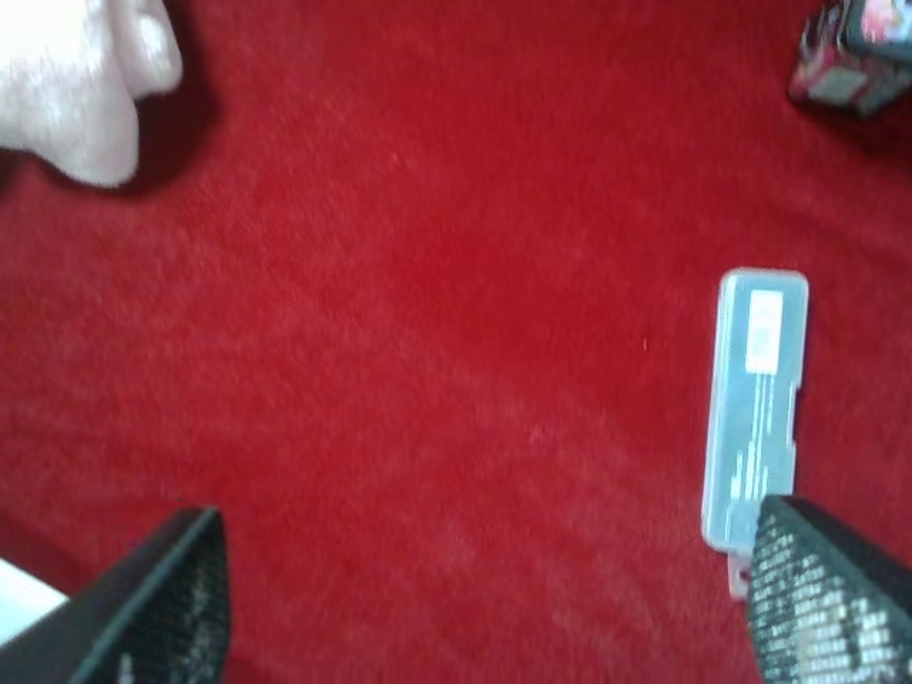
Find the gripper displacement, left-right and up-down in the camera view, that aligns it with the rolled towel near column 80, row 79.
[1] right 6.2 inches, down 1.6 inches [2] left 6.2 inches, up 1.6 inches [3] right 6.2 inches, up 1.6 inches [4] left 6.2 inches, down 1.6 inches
2
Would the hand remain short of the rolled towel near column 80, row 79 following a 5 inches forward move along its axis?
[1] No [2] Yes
2
